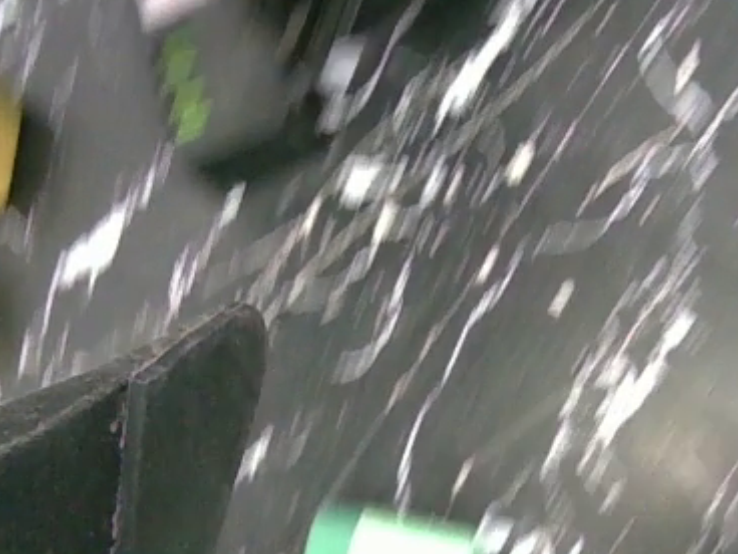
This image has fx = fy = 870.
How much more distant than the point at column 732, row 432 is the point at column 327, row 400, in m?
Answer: It's 0.048 m farther away.
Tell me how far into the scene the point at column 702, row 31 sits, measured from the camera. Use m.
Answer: Somewhere near 0.273 m.
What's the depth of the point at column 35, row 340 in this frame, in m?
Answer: Around 0.329 m.
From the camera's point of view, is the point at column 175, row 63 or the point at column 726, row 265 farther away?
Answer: The point at column 175, row 63 is farther.
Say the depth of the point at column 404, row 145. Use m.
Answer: It's roughly 0.301 m from the lens.
